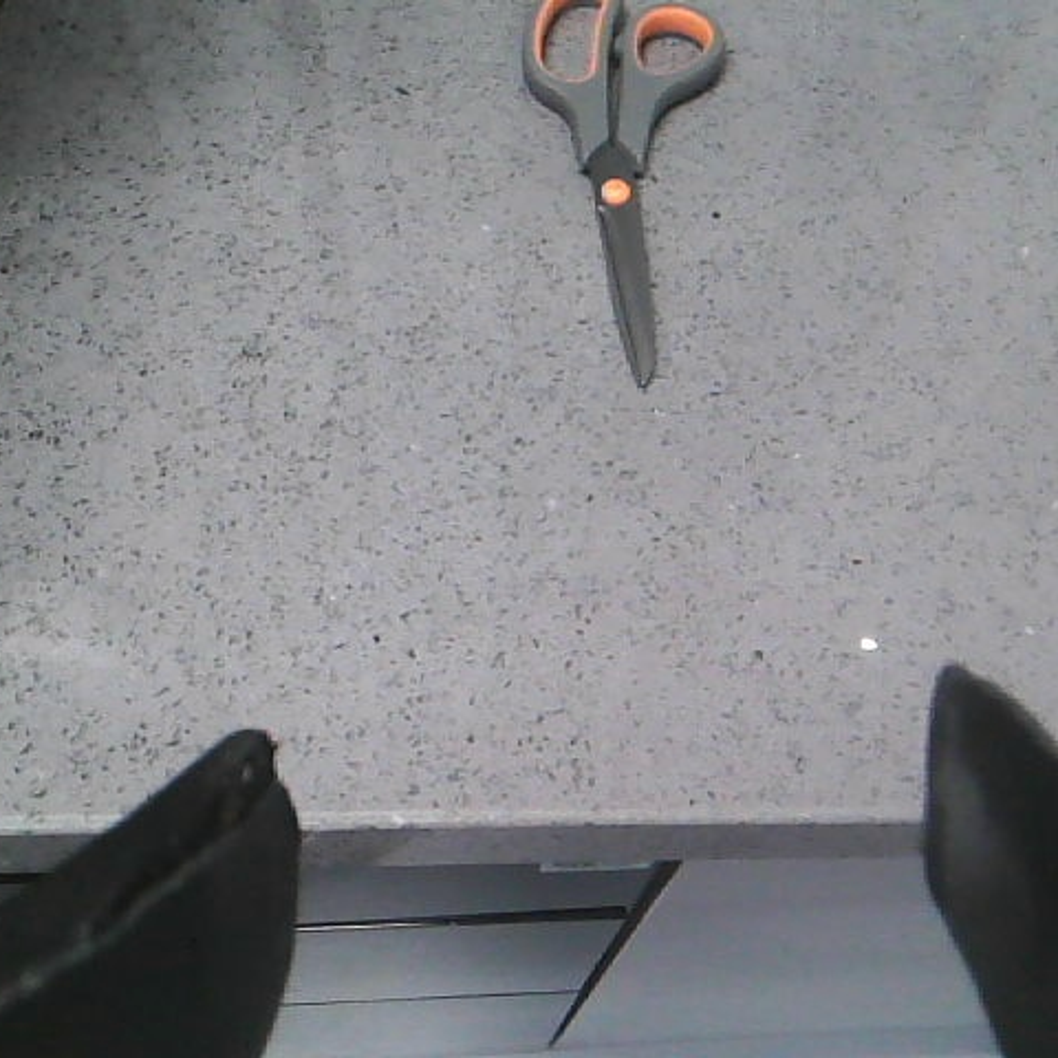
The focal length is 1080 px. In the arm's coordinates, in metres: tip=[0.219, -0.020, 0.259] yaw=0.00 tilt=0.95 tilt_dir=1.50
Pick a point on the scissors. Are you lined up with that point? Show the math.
Scissors: pixel (613, 104)
Spot straight below the gripper: (560, 1028)
Gap right in the picture: about 0.018 m
Gap up in the picture: about 0.310 m
Picture right, in the arm's axes = (cos(yaw), sin(yaw)) = (cos(0.00), sin(0.00)) = (1.000, 0.000)
Picture up, in the arm's axes = (-sin(yaw), cos(yaw)) = (0.000, 1.000)
Move = gap right * picture right + gap up * picture up = 0.018 * (1.000, 0.000) + 0.310 * (0.000, 1.000) = (0.018, 0.310) m
Target = tip + move = (0.219, -0.020) + (0.018, 0.310) = (0.237, 0.290) m
Distance to move = sqrt(0.018^2 + 0.310^2) = 0.311 m
Lined up (within 0.02 m)? 0.311 >= 0.02, so no
